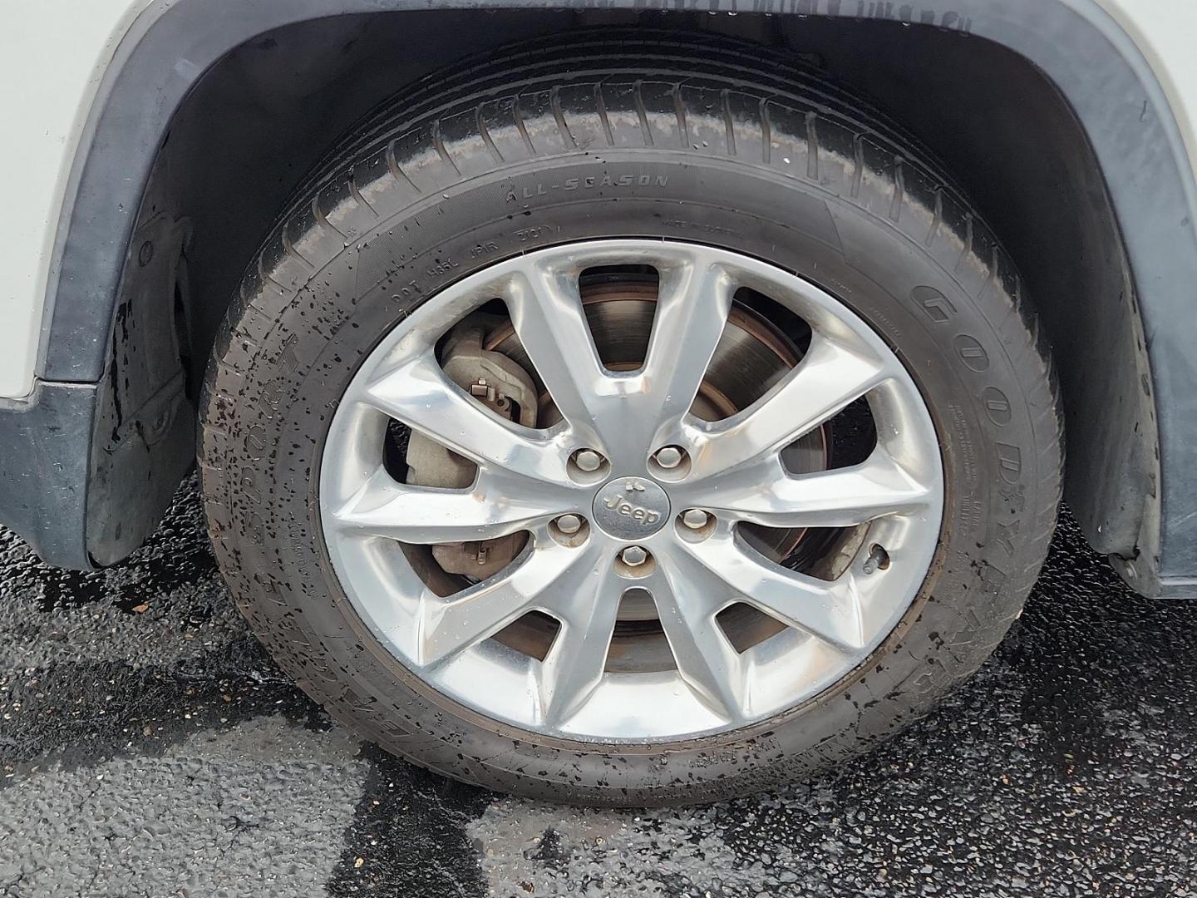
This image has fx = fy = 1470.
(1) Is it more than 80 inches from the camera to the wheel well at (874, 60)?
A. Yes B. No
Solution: B.
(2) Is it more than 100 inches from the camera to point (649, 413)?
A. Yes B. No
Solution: B.
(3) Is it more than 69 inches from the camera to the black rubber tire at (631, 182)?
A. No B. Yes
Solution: A.
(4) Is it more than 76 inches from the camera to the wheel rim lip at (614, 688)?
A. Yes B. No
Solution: B.
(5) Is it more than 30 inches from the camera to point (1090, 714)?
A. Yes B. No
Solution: A.
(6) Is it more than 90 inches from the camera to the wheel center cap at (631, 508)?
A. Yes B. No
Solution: B.
